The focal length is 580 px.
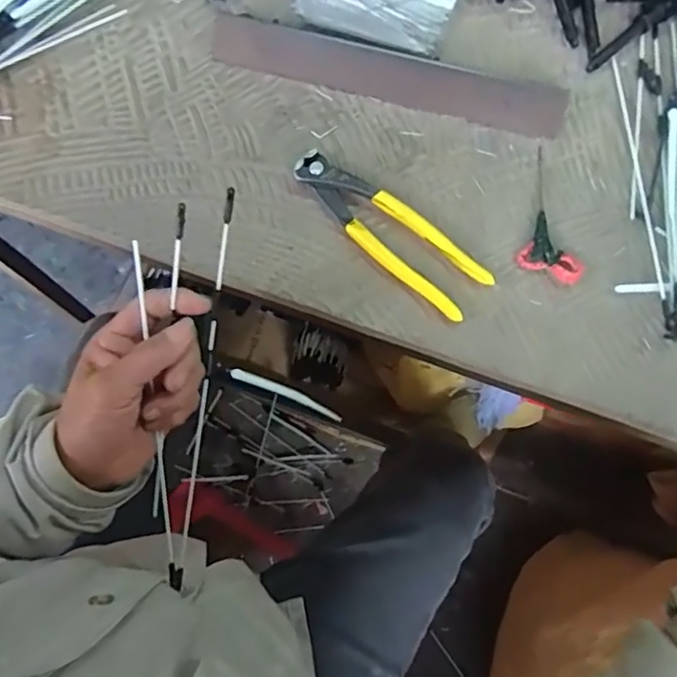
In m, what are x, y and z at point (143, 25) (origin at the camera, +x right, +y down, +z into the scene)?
(-0.163, -0.261, 0.482)

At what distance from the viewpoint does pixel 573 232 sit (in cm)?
43.5

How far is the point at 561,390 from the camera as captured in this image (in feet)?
1.308

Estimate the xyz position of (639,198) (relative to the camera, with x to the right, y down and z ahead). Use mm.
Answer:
(232, -108, 444)

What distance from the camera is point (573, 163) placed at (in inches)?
18.03

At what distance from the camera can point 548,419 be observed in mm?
1144

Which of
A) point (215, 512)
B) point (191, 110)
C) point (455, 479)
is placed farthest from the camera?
point (215, 512)

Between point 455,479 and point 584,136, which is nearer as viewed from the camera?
point 584,136

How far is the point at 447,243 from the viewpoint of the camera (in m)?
0.419

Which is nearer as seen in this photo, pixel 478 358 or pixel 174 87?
pixel 478 358

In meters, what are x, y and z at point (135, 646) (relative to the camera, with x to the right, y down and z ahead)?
(-0.093, 0.142, 0.266)

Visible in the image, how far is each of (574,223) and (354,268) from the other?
17.3 centimetres

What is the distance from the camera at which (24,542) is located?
33.0 centimetres

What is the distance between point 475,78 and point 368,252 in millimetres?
171

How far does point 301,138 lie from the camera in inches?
17.86

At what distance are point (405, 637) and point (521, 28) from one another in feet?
1.817

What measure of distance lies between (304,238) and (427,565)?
1.086ft

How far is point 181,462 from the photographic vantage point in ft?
3.924

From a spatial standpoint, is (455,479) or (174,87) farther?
(455,479)

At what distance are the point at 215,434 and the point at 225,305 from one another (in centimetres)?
29.0

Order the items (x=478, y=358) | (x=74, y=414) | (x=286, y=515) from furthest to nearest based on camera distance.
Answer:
(x=286, y=515), (x=478, y=358), (x=74, y=414)

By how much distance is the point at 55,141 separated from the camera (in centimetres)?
44.5

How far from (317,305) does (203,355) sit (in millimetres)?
95
